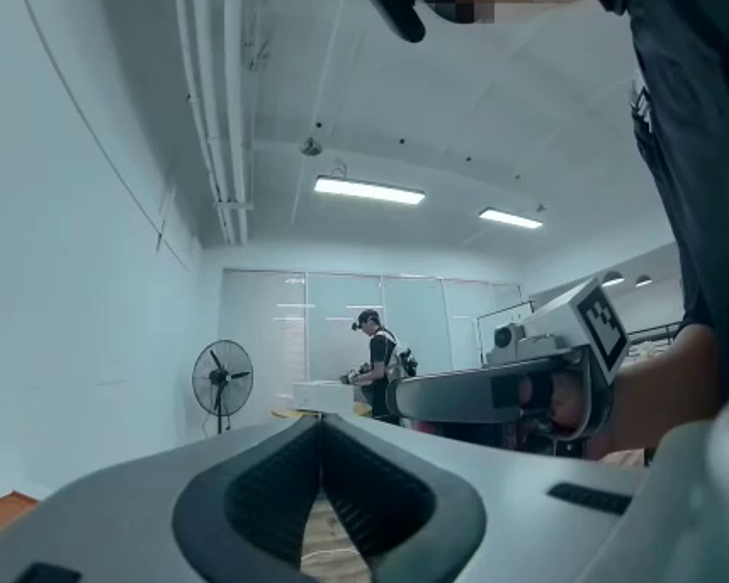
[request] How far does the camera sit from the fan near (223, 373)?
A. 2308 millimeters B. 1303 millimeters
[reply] A. 2308 millimeters
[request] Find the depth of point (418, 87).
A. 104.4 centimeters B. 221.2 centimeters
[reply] B. 221.2 centimeters
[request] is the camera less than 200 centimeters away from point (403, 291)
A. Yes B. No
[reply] B. No
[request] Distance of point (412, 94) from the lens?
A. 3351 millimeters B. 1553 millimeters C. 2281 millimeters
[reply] C. 2281 millimeters
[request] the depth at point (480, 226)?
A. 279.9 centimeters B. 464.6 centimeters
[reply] B. 464.6 centimeters
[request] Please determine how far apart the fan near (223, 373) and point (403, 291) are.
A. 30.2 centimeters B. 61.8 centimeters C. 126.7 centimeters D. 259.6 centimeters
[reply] D. 259.6 centimeters
